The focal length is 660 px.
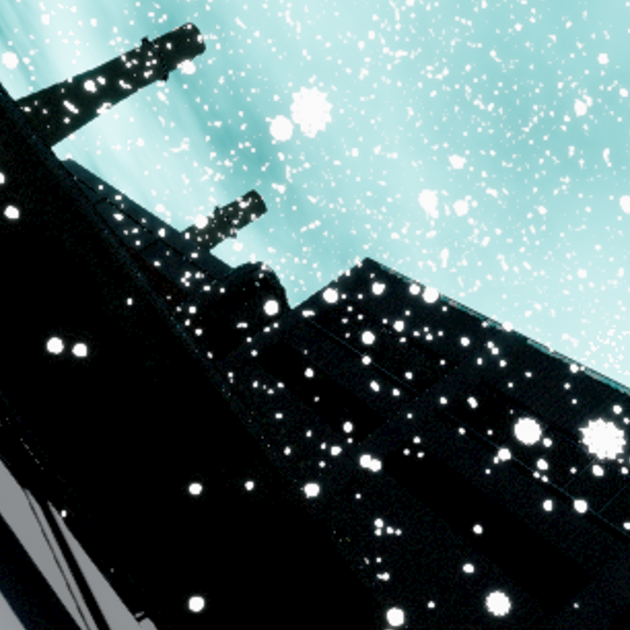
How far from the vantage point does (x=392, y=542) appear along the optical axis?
60.6ft

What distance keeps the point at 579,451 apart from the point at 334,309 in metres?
11.9

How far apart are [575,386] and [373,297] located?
925cm

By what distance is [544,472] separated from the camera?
62.5 ft

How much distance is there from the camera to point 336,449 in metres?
11.6

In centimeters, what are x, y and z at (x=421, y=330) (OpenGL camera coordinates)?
(405, -73, -2517)

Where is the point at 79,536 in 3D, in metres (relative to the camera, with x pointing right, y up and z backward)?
(-5.61, -5.34, -15.16)

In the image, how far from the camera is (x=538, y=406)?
2083 cm

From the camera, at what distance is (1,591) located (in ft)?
27.8

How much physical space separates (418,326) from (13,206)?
17465mm

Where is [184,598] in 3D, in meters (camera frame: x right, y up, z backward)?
(-1.81, -3.98, -8.79)

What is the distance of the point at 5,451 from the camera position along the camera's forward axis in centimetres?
1556

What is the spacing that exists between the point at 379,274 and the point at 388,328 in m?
3.61

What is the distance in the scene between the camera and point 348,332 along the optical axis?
2647 centimetres

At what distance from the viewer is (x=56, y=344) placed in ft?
25.2

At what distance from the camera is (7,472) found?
14152 mm
